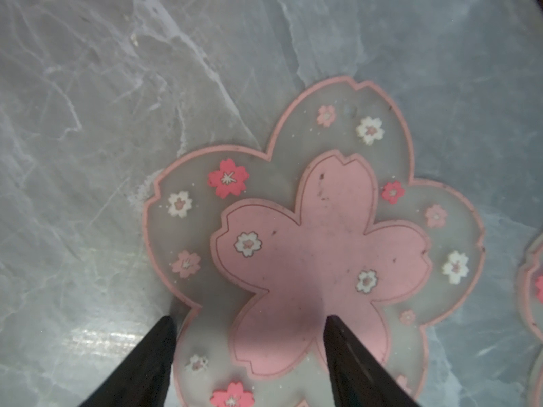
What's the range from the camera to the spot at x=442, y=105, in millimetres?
I'd say 110mm.
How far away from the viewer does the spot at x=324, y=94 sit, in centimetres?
Approximately 9.8cm.
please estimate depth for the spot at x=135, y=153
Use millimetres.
Maybe 85mm.
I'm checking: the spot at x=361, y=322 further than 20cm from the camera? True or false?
false
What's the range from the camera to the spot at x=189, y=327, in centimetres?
Close to 9.7cm.
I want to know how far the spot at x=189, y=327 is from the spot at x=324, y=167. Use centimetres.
My estimate is 8.7cm.
